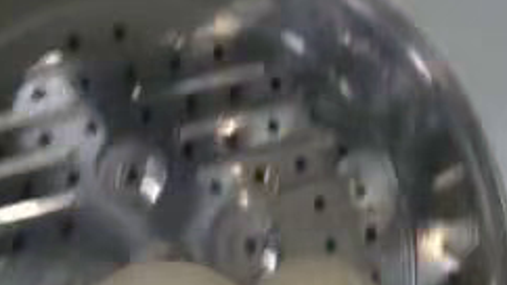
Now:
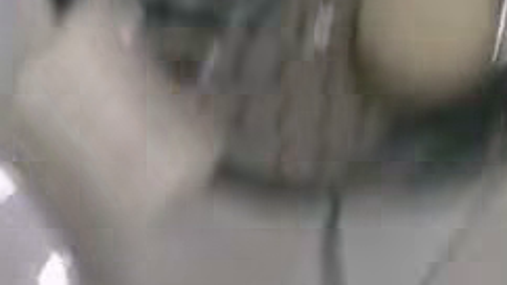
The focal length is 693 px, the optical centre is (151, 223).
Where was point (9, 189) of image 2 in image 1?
out of view
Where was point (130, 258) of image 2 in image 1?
out of view
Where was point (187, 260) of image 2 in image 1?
out of view
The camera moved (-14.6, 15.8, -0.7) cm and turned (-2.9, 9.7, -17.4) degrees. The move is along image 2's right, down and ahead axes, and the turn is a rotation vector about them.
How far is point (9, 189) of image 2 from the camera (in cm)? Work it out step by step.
In image 1: out of view, so can't triangulate
Depth ≈ 44.0 cm
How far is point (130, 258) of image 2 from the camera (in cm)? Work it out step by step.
In image 1: out of view, so can't triangulate
Depth ≈ 49.3 cm
